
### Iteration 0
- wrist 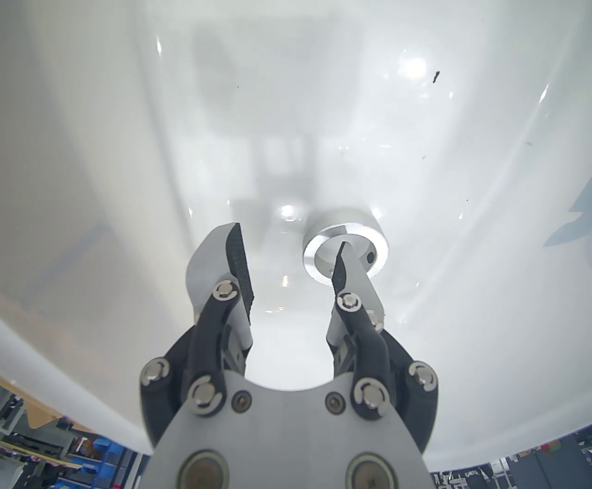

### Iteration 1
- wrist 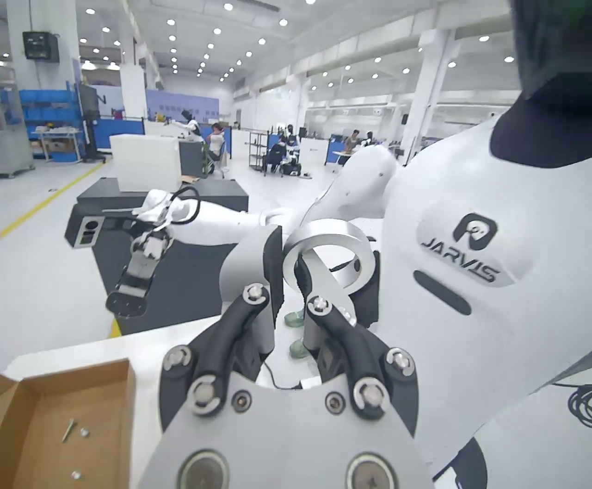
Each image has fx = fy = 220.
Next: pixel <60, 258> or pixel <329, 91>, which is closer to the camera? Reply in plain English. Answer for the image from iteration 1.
Of pixel <60, 258> and pixel <329, 91>, nearest the camera position is pixel <60, 258>.
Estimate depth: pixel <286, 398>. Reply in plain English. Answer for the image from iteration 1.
Relative to the camera, pixel <286, 398> sits at a depth of 59 mm.
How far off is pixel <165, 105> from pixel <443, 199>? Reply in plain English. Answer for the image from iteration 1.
Measured in 3D, the distance from pixel <443, 199> to pixel <165, 105> is 7622 mm.
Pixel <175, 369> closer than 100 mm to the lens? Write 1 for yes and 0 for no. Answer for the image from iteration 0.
1
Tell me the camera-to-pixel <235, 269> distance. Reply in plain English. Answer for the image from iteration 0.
The depth of pixel <235, 269> is 102 mm.
